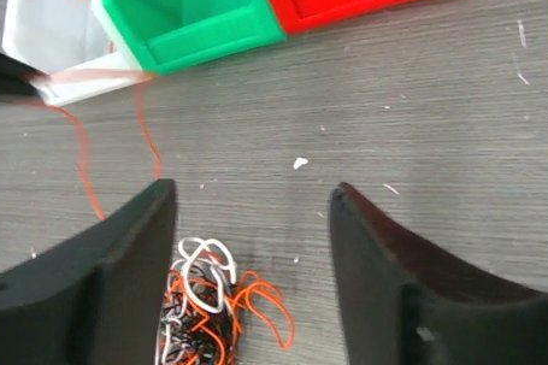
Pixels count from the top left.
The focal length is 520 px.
Sweeping your eyes across from the left edge, would the green bin at pixel x=186, y=4 be seen before or after the midpoint?
Answer:
Before.
Panning which way, left or right, would bring the white bin at pixel x=62, y=34 through the centre of the view before it exits?
Answer:
Left.
